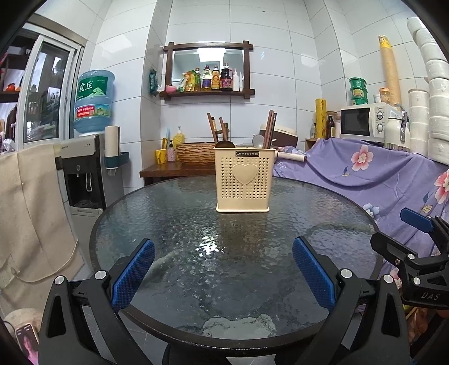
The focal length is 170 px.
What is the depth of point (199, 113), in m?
1.32
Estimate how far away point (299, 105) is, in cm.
132.7
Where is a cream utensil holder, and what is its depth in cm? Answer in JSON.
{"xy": [244, 170], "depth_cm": 39.0}
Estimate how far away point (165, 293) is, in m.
0.18
